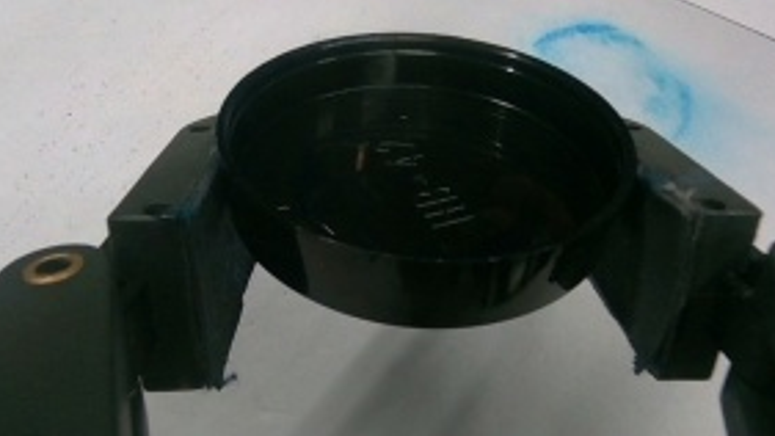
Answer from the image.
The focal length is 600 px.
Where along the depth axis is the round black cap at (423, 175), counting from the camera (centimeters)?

Its depth is about 10.0 cm.

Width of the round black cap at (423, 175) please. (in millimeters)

Somewhere near 58 mm.

